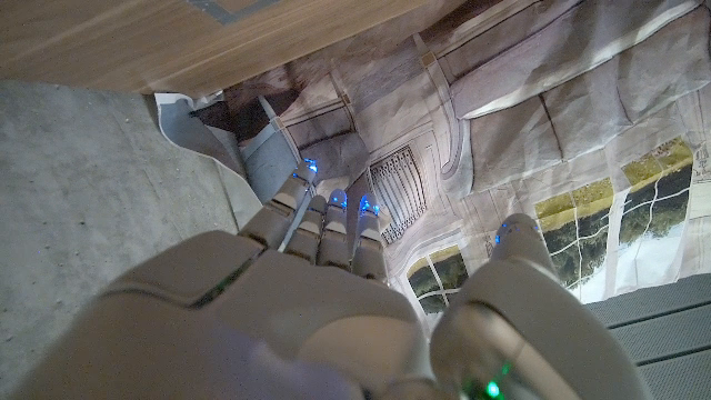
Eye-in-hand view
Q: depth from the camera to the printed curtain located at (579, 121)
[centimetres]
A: 51.6 centimetres.
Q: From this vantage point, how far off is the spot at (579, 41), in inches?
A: 19.7 inches.
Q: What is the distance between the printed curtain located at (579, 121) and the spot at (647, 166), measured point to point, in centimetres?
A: 18.2 centimetres.
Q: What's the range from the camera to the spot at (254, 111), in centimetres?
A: 57.1 centimetres.
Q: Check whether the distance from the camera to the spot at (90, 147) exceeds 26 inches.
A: No.
